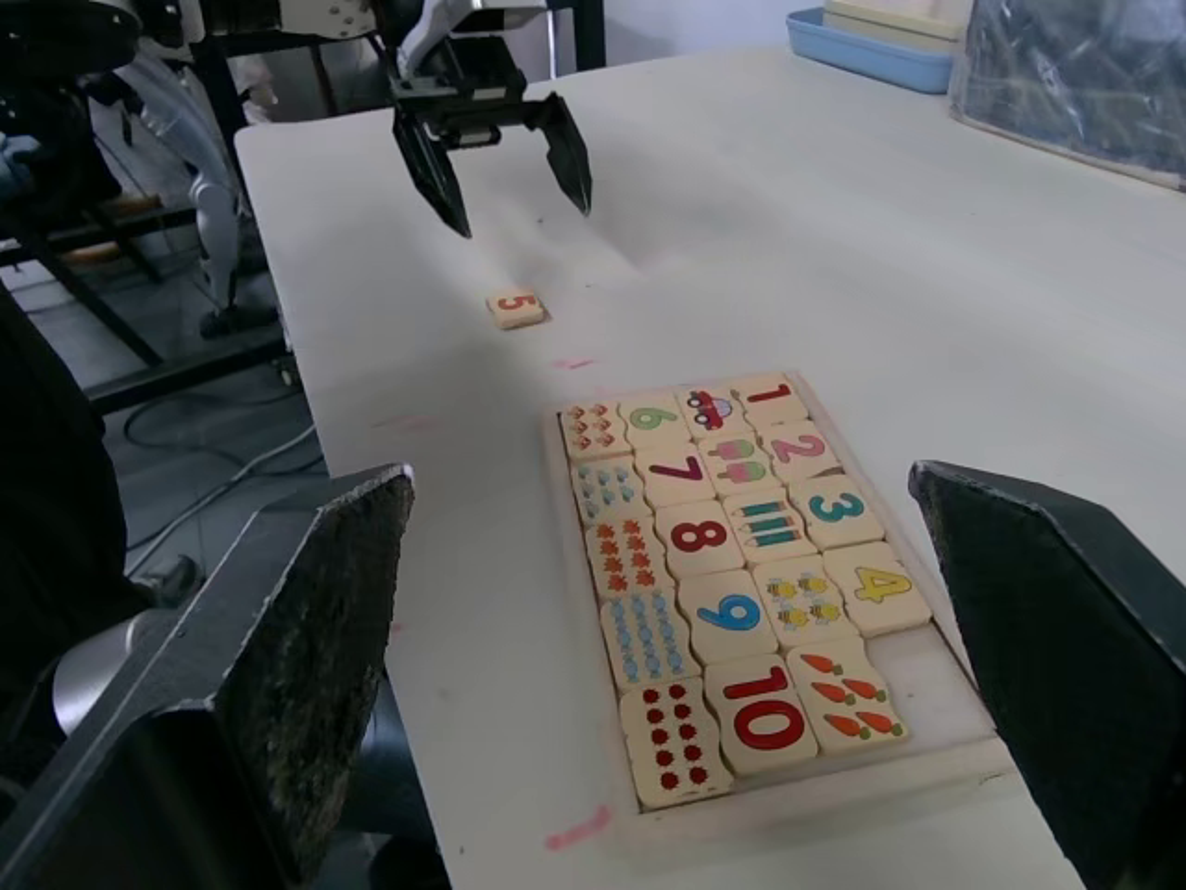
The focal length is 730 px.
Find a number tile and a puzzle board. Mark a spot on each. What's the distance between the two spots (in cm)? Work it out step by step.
Number tile: pixel (883, 597), depth ≈ 25.2 cm
Puzzle board: pixel (771, 653), depth ≈ 23.8 cm
Gap across the image ≈ 4.5 cm
Depth gap = 25.2 - 23.8 = 1.4 cm
Distance = sqrt(gap across the image^2 + depth gap^2) = sqrt(4.5^2 + 1.4^2) = 4.7 cm
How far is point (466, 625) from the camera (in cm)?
25.9
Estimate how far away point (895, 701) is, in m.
0.224
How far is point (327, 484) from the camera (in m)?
0.087
